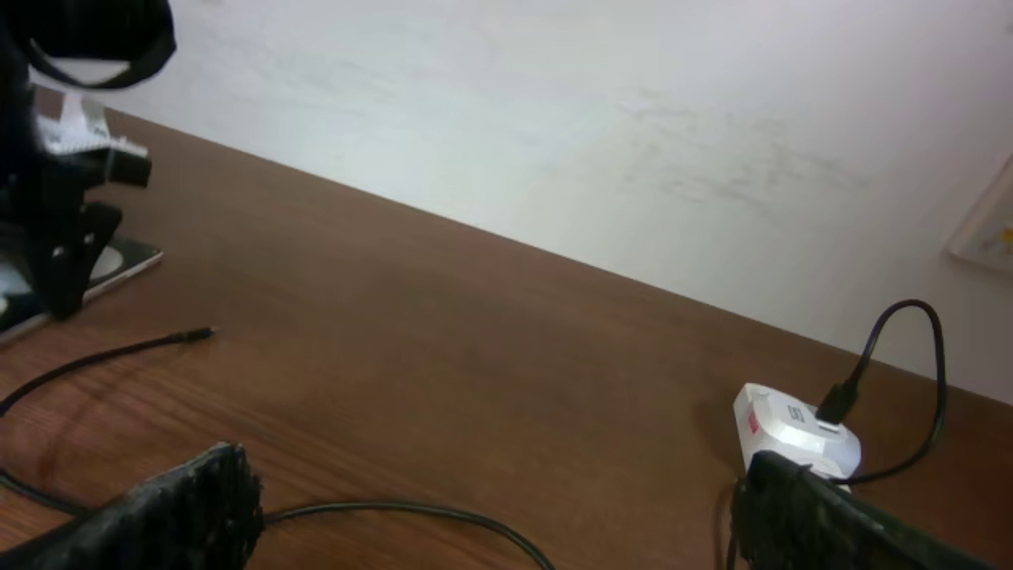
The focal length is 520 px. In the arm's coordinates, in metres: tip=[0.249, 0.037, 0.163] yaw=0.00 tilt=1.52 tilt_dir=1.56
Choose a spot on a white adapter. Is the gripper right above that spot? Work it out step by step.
White adapter: pixel (779, 425)
Spot straight below the gripper: below the picture
Offset right in the picture ≈ 0.214 m
Offset up in the picture ≈ 0.188 m
Picture right, in the arm's axes = (cos(yaw), sin(yaw)) = (cos(0.00), sin(0.00)) = (1.000, 0.000)
Picture up, in the arm's axes = (-sin(yaw), cos(yaw)) = (0.000, 1.000)
Move = offset right * picture right + offset up * picture up = 0.214 * (1.000, 0.000) + 0.188 * (0.000, 1.000) = (0.214, 0.188) m
Goal = tip + move = (0.249, 0.037) + (0.214, 0.188) = (0.463, 0.225) m
Length of the move = sqrt(0.214^2 + 0.188^2) = 0.285 m
Lined up (within 0.02 m)? 0.285 >= 0.02, so no
